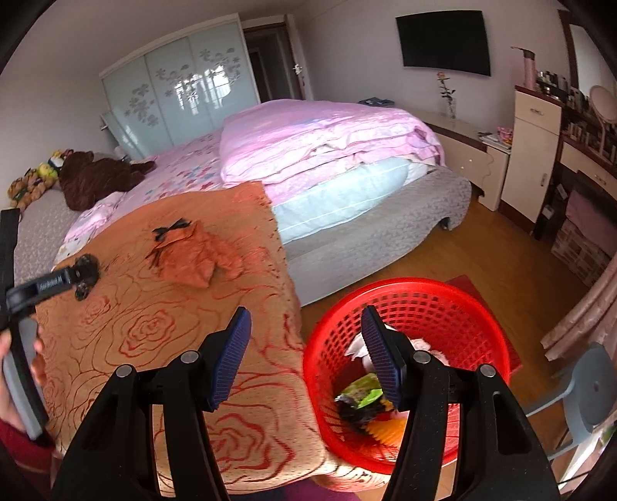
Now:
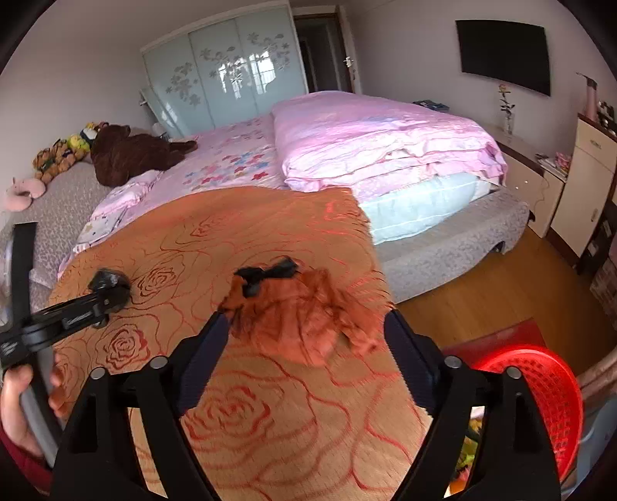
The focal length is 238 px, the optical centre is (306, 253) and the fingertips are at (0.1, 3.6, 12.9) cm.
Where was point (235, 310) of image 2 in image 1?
[153, 254]
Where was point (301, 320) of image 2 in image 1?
[187, 253]
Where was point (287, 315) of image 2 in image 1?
[179, 251]
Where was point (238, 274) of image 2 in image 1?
[154, 231]
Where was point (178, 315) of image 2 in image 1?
[130, 279]
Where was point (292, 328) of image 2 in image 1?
[183, 259]
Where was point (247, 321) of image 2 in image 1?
[162, 261]
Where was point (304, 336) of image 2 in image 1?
[189, 263]
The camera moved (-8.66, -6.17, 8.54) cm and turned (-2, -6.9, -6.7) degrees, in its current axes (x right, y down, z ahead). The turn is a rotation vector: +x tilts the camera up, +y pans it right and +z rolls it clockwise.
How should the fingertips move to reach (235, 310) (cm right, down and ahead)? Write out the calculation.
In image 1: (153, 254)
Lens distortion: too large to triangulate
Depth by eye ≈ 14.0 cm
Right of the camera ≈ -4.3 cm
Down from the camera ≈ 3.5 cm
From the fingertips = (right, down, depth) - fingertips = (-4.3, 3.5, 14.0) - (0.1, 3.6, 12.9) = (-4.4, -0.1, 1.1) cm
Is that point where the fingertips would close? maybe
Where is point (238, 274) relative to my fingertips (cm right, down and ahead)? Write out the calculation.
In image 1: (154, 231)
Lens distortion: too large to triangulate
Depth by eye ≈ 14.6 cm
Right of the camera = (x - centre x) · depth / focal length = (238 - 306) · 14.6 / 238 = -4.2 cm
Down from the camera = (y - centre y) · depth / focal length = (274 - 253) · 14.6 / 238 = 1.3 cm
From the fingertips = (right, down, depth) - fingertips = (-4.2, 1.3, 14.6) - (0.1, 3.6, 12.9) = (-4.3, -2.3, 1.7) cm
Is that point where the fingertips would close? no
